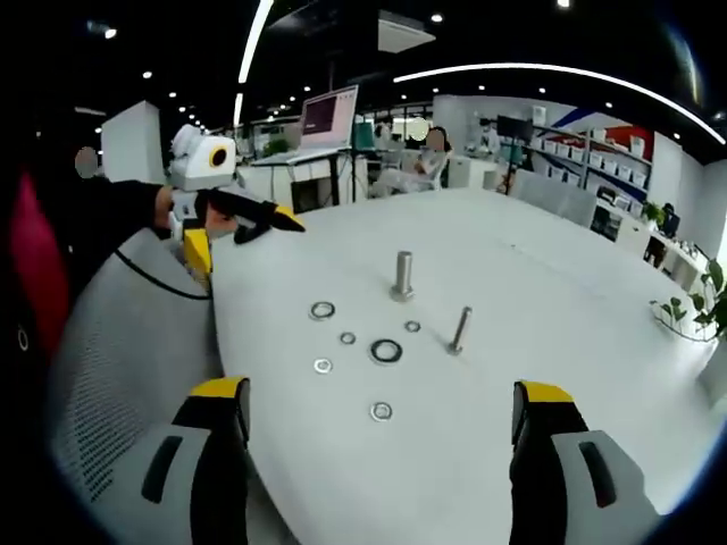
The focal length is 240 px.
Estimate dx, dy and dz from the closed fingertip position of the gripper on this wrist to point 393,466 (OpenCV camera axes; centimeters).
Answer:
(1.2, 8.4, 1.9)

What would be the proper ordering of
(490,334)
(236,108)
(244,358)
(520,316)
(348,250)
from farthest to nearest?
(236,108)
(348,250)
(520,316)
(490,334)
(244,358)

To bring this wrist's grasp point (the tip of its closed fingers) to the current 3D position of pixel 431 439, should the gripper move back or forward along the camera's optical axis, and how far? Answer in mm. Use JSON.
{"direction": "forward", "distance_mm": 37}

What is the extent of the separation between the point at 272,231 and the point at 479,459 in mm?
592

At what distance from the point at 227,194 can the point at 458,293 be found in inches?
13.52

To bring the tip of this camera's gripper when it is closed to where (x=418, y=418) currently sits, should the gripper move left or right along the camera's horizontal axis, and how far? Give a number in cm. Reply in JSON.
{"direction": "right", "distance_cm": 3.6}

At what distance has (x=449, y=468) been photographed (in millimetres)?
139

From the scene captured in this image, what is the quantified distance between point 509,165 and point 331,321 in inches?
155.98

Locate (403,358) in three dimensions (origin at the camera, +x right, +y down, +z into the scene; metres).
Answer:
(0.033, 0.084, 0.241)

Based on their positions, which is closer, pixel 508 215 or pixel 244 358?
pixel 244 358

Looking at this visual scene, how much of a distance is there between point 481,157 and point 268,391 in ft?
15.528

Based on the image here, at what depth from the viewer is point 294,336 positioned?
26.5 centimetres

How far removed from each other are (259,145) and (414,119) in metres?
3.156

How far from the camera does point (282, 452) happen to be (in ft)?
0.491

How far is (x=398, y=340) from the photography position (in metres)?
0.264

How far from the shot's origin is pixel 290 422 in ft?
0.573

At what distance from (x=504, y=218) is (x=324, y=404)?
724 mm

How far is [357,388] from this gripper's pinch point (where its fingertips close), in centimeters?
9.6

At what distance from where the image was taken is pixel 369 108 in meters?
4.443

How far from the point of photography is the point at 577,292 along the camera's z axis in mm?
331

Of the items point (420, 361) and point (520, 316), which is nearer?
point (420, 361)

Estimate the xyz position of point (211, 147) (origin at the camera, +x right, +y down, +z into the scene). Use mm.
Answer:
(-171, -140, 187)

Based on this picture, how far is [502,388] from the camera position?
7.82 inches

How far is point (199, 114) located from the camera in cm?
321.9

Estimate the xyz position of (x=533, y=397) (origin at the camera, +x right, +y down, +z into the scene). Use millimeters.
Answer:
(68, 51, 76)

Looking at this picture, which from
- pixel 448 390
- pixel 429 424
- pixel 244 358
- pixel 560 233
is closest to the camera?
pixel 429 424
